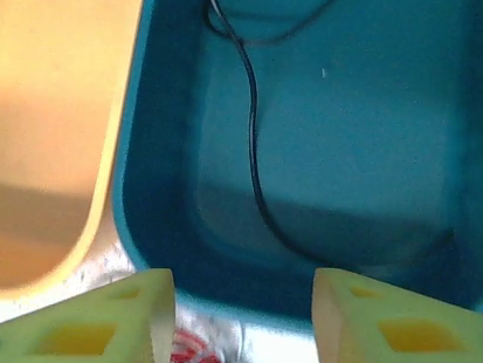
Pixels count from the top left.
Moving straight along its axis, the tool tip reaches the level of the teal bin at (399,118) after 14.7 cm.
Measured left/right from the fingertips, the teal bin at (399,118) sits 8.3 cm right.
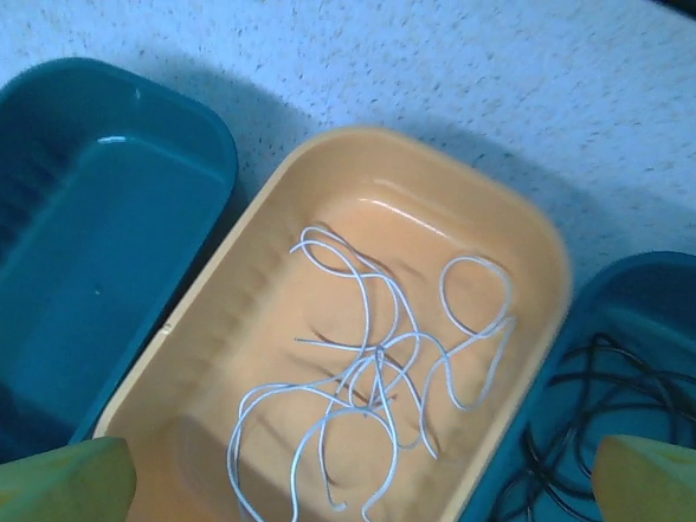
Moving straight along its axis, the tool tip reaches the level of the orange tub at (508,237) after 17.6 cm.
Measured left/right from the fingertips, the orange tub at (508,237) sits 8.3 cm right.
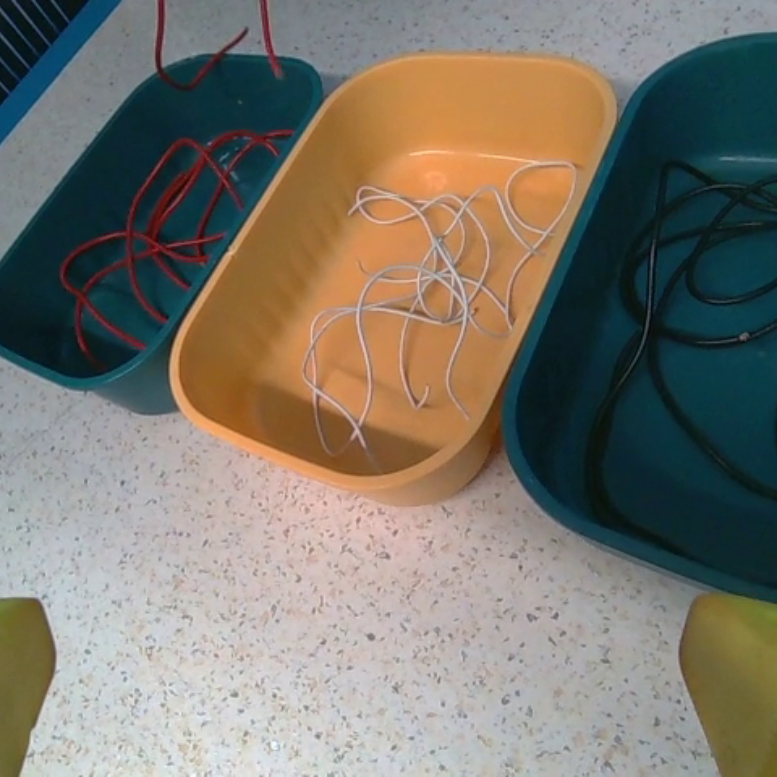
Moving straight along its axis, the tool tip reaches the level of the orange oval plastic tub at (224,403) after 22.9 cm.
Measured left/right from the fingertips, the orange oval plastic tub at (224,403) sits 7.1 cm left.
